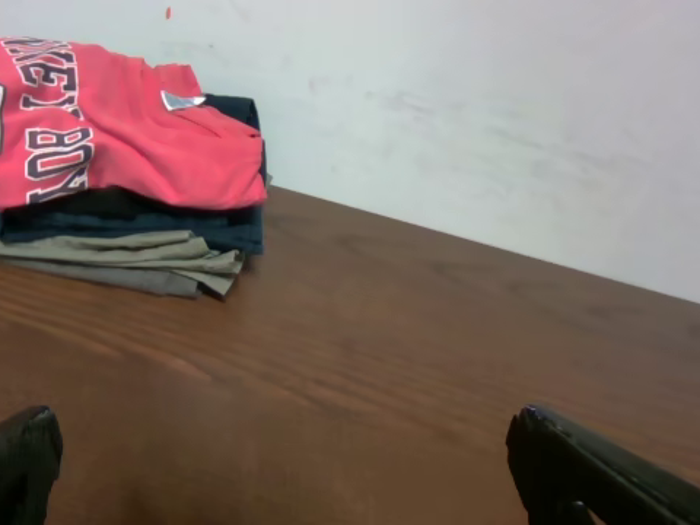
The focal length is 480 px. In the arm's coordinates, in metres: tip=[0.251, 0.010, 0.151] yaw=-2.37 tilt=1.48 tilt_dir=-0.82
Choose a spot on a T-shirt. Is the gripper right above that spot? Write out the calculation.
T-shirt: pixel (95, 124)
Spot straight below the gripper: below the picture
Gap right in the picture ~ -0.136 m
Gap up in the picture ~ 0.292 m
Picture right, in the arm's axes = (cos(yaw), sin(yaw)) = (cos(-2.37), sin(-2.37)) = (-0.717, -0.697)
Picture up, in the arm's axes = (-sin(yaw), cos(yaw)) = (0.697, -0.717)
Move = gap right * picture right + gap up * picture up = -0.136 * (-0.717, -0.697) + 0.292 * (0.697, -0.717) = (0.301, -0.115) m
Target = tip + move = (0.251, 0.010) + (0.301, -0.115) = (0.552, -0.105) m
Length of the move = sqrt(0.301**2 + (-0.115)**2) = 0.322 m
Lined up (within 0.02 m)? 0.322 >= 0.02, so no
